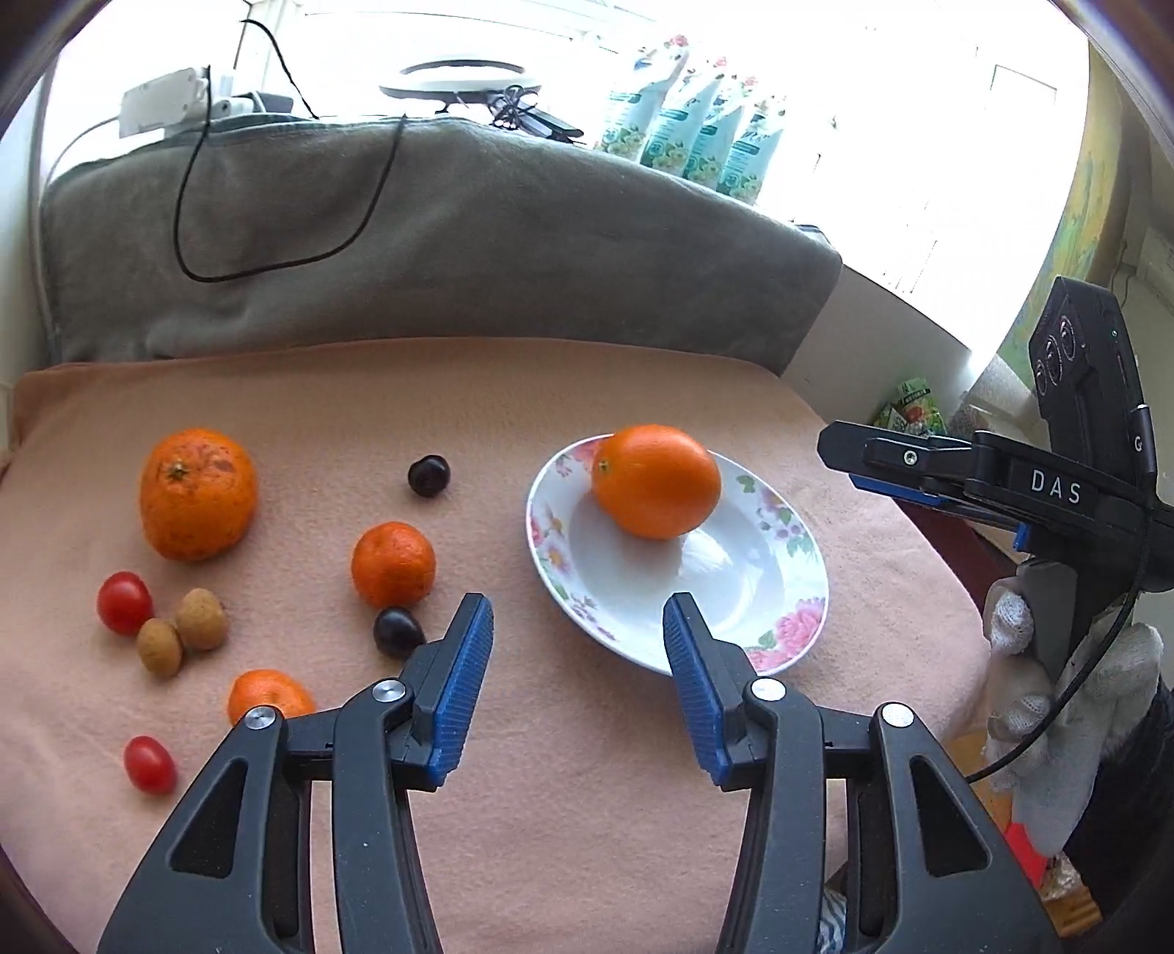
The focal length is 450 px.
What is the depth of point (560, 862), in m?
0.13
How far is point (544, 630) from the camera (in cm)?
21.1
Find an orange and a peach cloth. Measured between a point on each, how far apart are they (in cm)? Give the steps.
Orange: pixel (654, 478), depth ≈ 22.9 cm
Peach cloth: pixel (577, 829), depth ≈ 14.3 cm
Difference in the image plane ≈ 14.6 cm
Depth difference = 22.9 − 14.3 = 8.6 cm
Total distance = √(difference in the image plane² + depth difference²) = √(14.6² + 8.6²) = 16.9 cm
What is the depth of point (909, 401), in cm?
66.3
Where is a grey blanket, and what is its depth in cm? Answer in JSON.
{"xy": [491, 233], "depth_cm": 29.5}
